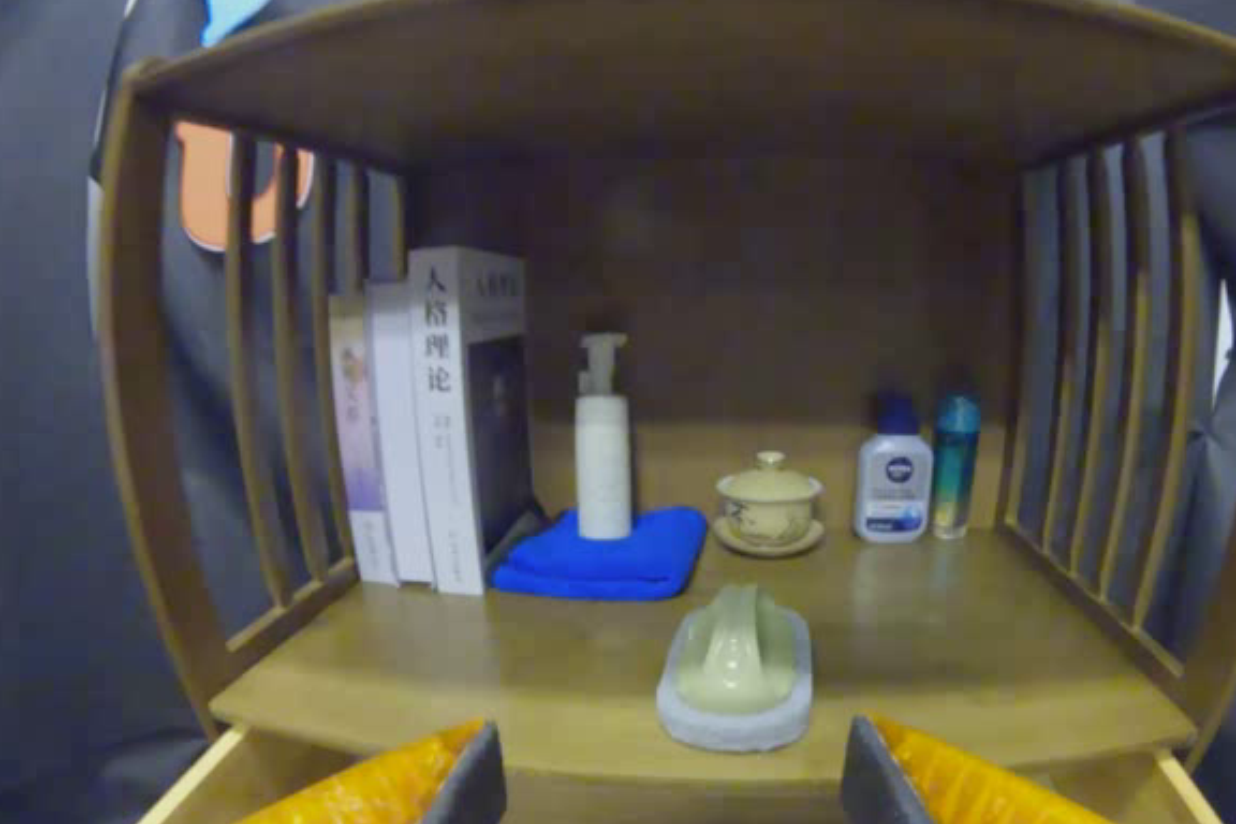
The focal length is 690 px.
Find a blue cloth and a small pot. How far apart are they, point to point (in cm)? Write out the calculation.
Blue cloth: at (561, 565), depth ≈ 49.1 cm
Small pot: at (762, 496), depth ≈ 52.8 cm
Offset across the image ≈ 15.9 cm
Depth offset = 52.8 - 49.1 = 3.7 cm
Distance = √(offset across the image² + depth offset²) = √(15.9² + 3.7²) = 16.3 cm
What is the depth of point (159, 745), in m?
0.92
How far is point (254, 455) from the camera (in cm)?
37.0
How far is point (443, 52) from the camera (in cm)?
27.6
